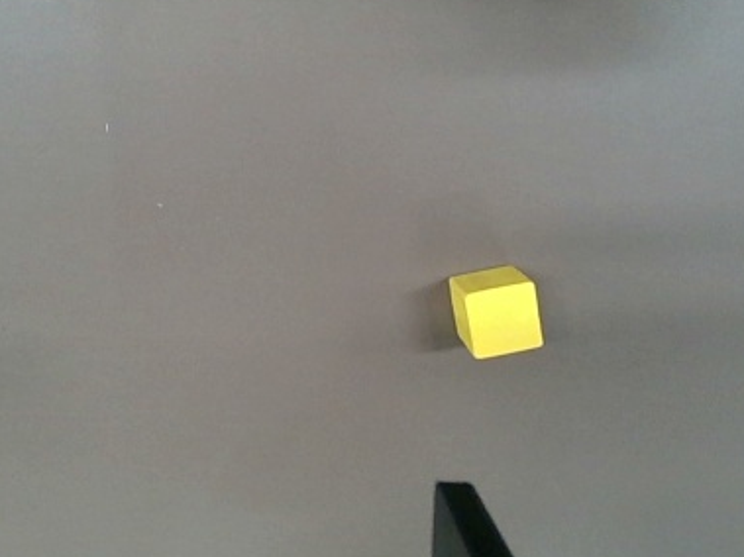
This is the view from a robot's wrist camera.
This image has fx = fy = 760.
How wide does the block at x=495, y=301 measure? 55 millimetres
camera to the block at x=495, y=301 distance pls 528 millimetres
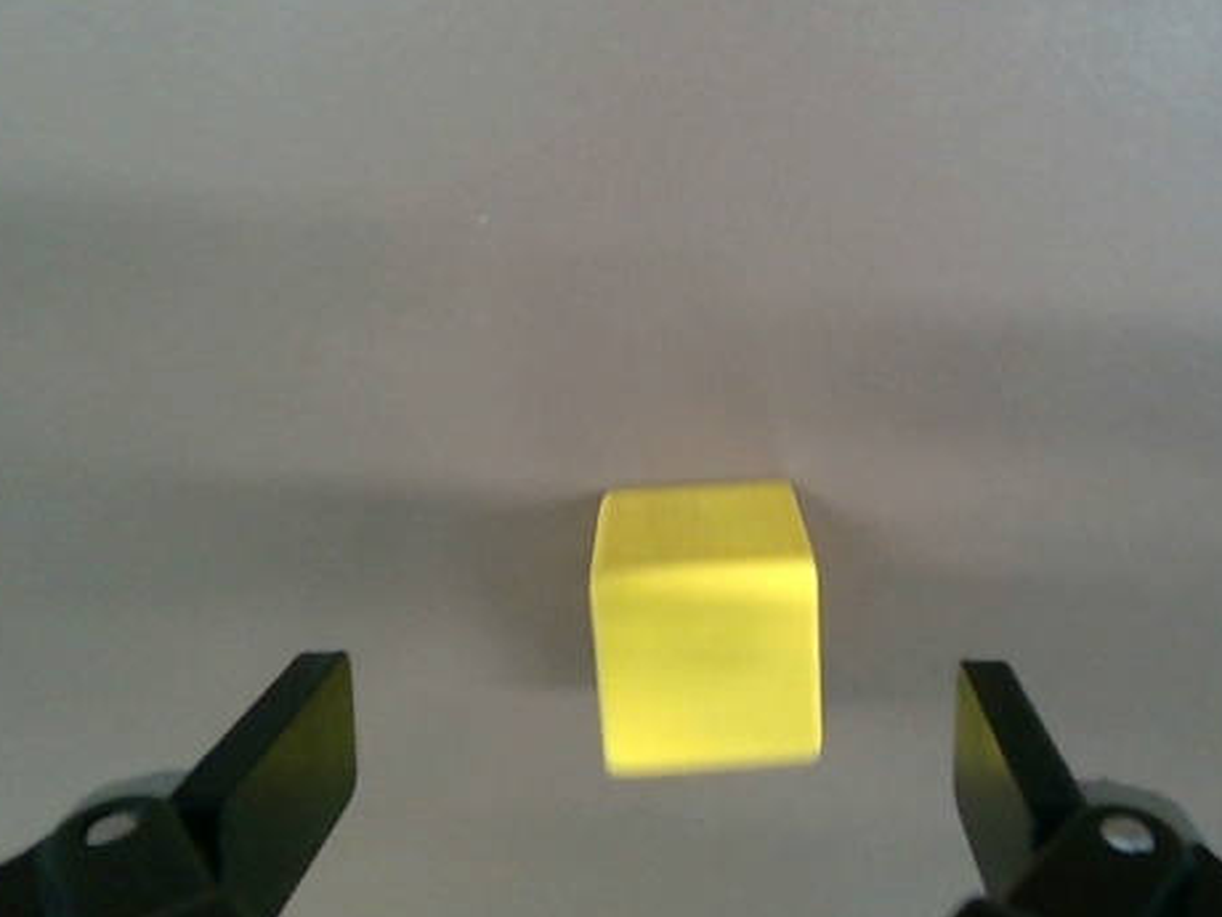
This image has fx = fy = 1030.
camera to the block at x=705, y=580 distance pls 229 millimetres
